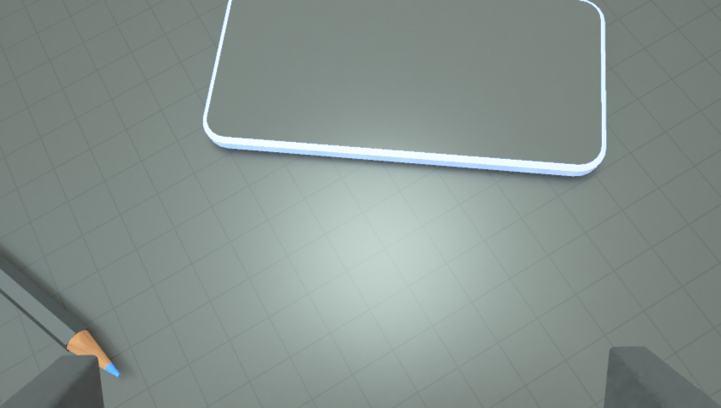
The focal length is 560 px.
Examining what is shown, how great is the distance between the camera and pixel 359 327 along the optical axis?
0.199 meters

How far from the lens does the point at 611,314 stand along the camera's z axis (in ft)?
0.635

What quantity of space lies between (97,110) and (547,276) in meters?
0.191

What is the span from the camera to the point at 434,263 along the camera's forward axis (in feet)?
0.667

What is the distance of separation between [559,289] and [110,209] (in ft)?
0.566

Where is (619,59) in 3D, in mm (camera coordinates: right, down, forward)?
(103, -58, 222)

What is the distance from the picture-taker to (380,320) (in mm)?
199

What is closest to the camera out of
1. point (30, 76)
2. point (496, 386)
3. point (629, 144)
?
point (496, 386)

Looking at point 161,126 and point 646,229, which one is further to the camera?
point 161,126

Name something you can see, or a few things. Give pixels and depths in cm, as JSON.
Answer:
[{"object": "pencil", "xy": [49, 315], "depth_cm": 19.9}, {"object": "phone", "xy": [415, 82], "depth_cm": 21.7}]

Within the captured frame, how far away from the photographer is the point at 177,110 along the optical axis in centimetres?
23.0

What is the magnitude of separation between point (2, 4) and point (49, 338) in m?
0.156

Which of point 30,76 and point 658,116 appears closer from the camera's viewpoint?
point 658,116

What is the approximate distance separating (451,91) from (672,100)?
86 millimetres

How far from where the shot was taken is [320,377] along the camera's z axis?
19.5 centimetres

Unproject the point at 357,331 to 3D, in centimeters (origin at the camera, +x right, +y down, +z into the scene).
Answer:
(-0.1, 4.6, 19.8)

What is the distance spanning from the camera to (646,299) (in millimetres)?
194

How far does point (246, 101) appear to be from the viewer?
220 mm
